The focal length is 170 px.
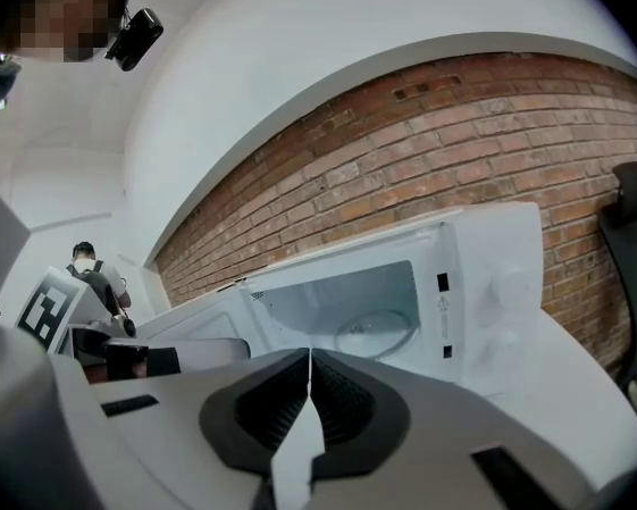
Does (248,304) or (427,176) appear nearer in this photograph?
(248,304)

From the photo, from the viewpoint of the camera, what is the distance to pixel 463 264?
0.137 metres

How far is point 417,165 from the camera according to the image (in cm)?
41.7

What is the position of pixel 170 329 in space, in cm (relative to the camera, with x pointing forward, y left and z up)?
(18.3, 21.0, -10.6)

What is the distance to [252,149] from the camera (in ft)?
1.814

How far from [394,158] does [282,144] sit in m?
0.394

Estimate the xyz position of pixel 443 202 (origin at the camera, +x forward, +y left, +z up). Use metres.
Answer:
(0.410, -0.345, 0.146)

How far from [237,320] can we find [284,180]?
507 mm

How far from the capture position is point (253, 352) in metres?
0.289

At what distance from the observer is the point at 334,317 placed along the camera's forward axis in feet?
1.522

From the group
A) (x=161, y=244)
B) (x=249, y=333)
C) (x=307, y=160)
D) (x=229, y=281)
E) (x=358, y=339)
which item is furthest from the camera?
(x=161, y=244)

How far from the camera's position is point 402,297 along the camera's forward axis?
41.8cm

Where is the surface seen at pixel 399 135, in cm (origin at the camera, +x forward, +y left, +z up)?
(41.5, -23.4, 34.2)

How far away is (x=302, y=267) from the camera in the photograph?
23.8 centimetres

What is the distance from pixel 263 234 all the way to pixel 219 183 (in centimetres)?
37.9

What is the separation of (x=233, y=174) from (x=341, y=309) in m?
0.726

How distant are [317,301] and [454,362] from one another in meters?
0.382

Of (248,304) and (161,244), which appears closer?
(248,304)

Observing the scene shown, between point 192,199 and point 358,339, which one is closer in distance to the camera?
point 358,339

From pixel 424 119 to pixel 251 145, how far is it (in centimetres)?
55.8

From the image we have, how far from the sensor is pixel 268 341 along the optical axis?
32.3 cm

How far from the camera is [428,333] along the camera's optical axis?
19.1cm

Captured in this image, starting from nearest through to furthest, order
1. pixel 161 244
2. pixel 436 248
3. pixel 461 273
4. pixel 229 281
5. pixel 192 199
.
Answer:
pixel 461 273 < pixel 436 248 < pixel 192 199 < pixel 229 281 < pixel 161 244
